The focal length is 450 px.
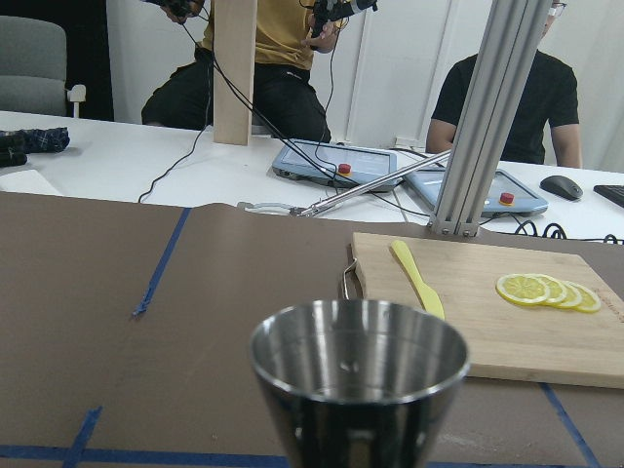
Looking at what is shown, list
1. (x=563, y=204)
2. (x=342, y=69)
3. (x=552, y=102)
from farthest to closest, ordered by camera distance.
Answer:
(x=342, y=69)
(x=552, y=102)
(x=563, y=204)

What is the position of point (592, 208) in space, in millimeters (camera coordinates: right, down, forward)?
(700, -71, 1131)

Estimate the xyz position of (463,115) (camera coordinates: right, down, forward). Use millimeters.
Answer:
(201, -161, 604)

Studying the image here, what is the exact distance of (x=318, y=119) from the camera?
142.8 cm

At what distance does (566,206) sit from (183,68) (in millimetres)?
1218

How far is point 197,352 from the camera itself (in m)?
0.423

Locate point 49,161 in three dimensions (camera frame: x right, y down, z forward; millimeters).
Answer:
(-582, -166, 998)

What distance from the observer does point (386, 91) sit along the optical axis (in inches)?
97.07

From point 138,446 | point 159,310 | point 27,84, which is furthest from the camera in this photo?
point 27,84

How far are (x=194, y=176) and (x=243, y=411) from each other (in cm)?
73.4

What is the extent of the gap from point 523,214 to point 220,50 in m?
0.821

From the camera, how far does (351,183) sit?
3.361 feet

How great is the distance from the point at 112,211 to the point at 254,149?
2.060 ft

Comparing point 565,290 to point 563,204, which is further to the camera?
point 563,204

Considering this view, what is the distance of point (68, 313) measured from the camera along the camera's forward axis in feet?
1.470

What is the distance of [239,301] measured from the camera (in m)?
0.493

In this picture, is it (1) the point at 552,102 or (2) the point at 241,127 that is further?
(1) the point at 552,102

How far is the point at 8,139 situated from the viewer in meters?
0.941

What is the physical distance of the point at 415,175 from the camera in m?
1.099

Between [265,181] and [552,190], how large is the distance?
2.502ft

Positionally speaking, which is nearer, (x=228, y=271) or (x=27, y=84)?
(x=228, y=271)

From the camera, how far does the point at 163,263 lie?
538mm

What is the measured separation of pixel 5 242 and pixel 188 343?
0.940 ft
